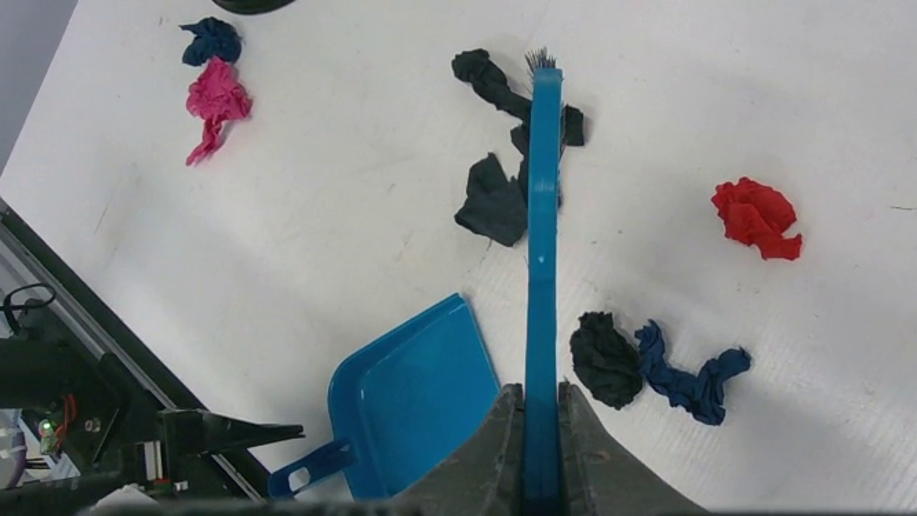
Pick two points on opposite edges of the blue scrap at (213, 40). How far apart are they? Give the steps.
Real size ≈ 3.8 cm
Opposite edges: (192, 41), (239, 39)
Size in pixels = √((239 − 192)² + (41 − 39)²) = 47 px
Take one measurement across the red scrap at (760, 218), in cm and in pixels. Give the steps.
Real size ≈ 5.1 cm
Opposite edges: (716, 193), (802, 243)
Size in pixels = √((802 − 716)² + (243 − 193)²) = 99 px
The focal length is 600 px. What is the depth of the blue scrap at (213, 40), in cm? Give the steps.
Depth = focal length × real size ÷ size in pixels = 600 × 3.8 ÷ 47 = 48.5 cm
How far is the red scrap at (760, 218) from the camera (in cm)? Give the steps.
Depth = focal length × real size ÷ size in pixels = 600 × 5.1 ÷ 99 = 30.9 cm
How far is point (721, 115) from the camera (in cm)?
33.4
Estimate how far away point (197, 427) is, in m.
0.30
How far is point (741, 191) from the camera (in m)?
0.30
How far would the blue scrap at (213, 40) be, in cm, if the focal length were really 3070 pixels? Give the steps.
Depth = focal length × real size ÷ size in pixels = 3070 × 3.8 ÷ 47 = 248.2 cm
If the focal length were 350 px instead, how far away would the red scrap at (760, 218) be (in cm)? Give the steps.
Depth = focal length × real size ÷ size in pixels = 350 × 5.1 ÷ 99 = 18.0 cm
